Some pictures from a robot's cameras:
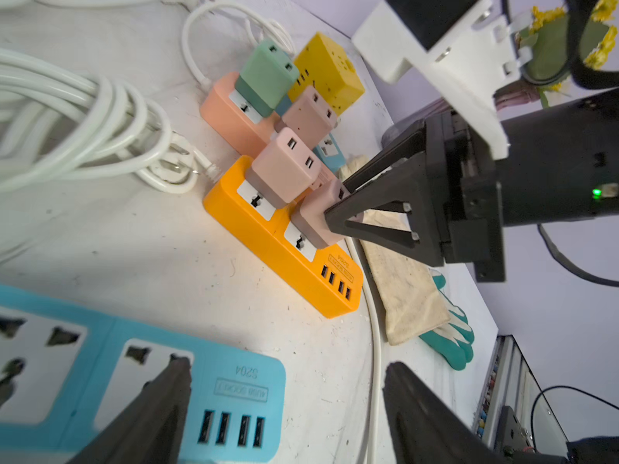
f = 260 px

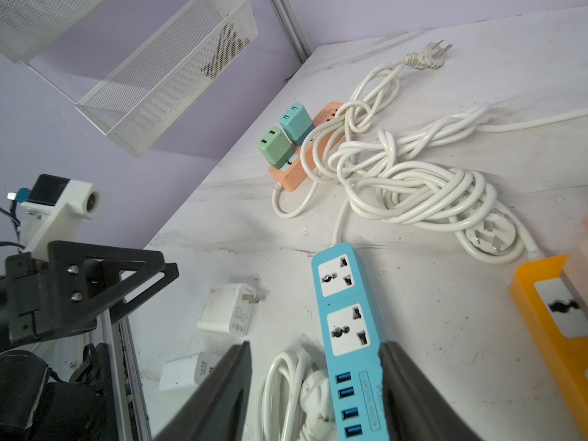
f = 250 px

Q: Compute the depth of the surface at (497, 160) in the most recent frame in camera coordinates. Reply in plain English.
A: The surface at (497, 160) in the most recent frame sits 24.5 centimetres from the camera.
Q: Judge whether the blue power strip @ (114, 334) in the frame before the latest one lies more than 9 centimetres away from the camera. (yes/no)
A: Yes
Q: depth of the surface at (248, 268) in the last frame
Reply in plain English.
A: From where the picture was taken, the surface at (248, 268) in the last frame is about 36.2 centimetres away.
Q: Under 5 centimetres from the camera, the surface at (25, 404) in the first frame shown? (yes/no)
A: No
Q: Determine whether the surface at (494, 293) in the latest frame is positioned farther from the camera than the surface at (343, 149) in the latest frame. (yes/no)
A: No
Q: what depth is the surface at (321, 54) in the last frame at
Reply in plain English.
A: Looking through the camera, the surface at (321, 54) in the last frame is about 61.5 centimetres away.
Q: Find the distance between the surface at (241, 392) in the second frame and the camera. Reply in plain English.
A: The depth at the surface at (241, 392) in the second frame is 9.0 centimetres.
